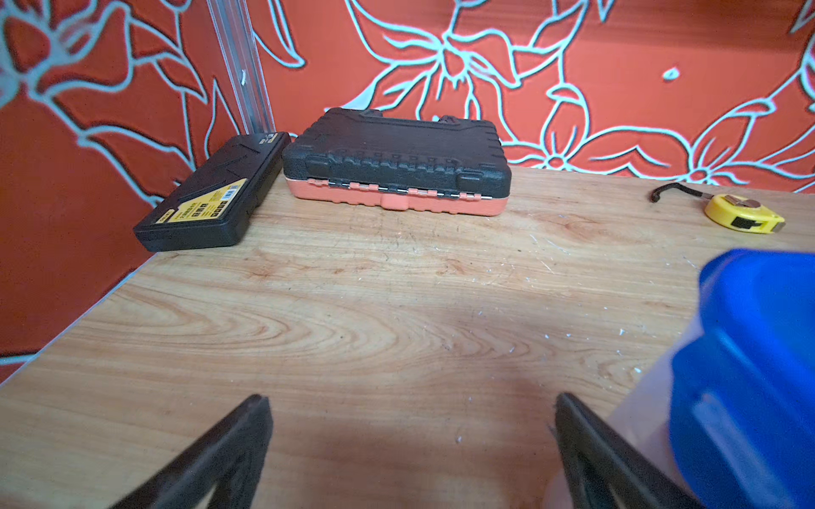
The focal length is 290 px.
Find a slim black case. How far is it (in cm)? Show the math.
Location: (445, 156)
Opposite edges: (294, 142), (506, 162)
Span in the image = √((506 − 294)² + (162 − 142)²) = 213 px
Physical span ≈ 25.2 cm
Distance from the camera = focal length × physical span / span in the image = 290 × 25.2 / 213 = 34.3 cm
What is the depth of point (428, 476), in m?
0.155
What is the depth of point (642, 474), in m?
0.062
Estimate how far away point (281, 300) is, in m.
0.241
